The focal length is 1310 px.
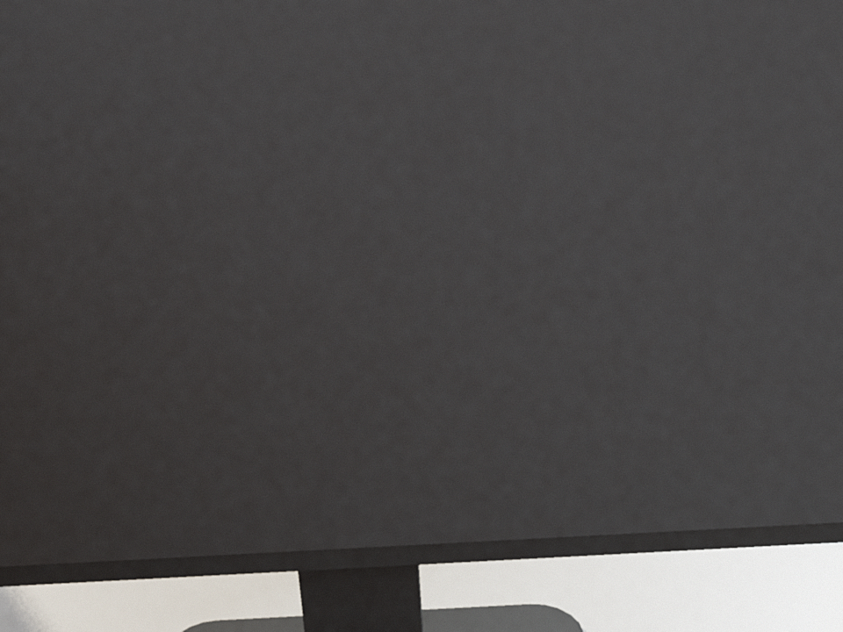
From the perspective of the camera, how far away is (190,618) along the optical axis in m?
0.72

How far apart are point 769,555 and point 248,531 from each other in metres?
0.33

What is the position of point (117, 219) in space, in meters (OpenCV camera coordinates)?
(-0.120, -0.038, 0.515)

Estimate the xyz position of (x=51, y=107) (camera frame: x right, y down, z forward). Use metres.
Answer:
(-0.140, -0.079, 0.496)

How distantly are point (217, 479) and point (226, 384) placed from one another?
47 mm

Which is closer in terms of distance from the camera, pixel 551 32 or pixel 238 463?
pixel 551 32

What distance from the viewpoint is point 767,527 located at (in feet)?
1.90

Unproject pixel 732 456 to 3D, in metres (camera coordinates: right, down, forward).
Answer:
(0.134, 0.061, 0.564)

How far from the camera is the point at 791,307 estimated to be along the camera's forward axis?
1.756 ft

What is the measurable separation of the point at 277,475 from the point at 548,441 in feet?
0.39

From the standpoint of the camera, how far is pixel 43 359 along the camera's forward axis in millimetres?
540

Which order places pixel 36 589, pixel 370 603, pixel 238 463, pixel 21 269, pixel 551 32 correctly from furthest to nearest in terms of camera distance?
pixel 36 589, pixel 370 603, pixel 238 463, pixel 21 269, pixel 551 32

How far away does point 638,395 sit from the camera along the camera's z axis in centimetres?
55.1

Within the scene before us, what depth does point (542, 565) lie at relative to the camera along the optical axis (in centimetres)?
75.0

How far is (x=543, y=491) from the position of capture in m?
0.57

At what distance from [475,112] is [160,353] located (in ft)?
0.54

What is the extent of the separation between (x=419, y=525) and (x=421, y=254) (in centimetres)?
12.9

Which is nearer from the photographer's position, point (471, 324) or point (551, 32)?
point (551, 32)

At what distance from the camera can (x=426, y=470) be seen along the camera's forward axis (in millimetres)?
565

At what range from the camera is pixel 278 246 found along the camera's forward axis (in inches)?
20.50

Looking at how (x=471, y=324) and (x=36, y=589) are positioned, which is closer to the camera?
(x=471, y=324)

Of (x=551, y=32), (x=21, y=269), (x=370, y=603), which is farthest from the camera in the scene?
(x=370, y=603)

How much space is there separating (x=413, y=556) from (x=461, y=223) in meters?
0.16
